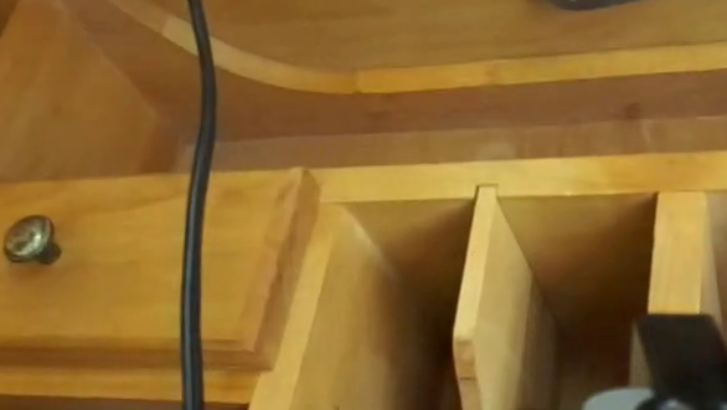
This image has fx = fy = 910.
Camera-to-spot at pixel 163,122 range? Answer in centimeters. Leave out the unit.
62.6
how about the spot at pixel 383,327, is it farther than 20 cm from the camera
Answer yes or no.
yes
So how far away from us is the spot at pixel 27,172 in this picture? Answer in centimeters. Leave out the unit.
52.3
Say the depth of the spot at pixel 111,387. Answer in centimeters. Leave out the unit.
37.4
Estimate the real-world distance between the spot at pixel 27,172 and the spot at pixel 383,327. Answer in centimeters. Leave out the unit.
22.8
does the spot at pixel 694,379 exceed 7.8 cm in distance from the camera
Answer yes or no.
yes
